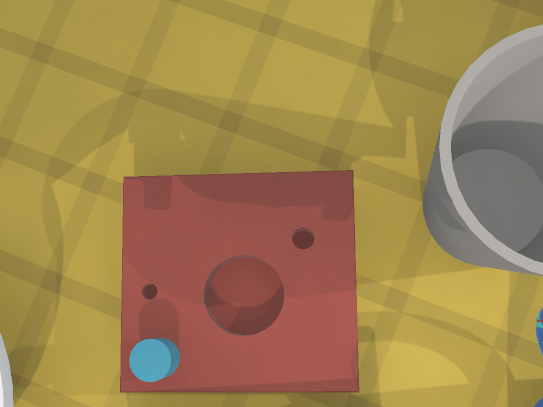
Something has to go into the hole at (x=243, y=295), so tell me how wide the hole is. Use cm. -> 3.0
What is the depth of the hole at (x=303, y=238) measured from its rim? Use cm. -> 0.8
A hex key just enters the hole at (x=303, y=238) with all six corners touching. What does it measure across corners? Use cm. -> 0.8
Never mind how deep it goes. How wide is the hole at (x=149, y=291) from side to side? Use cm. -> 0.6
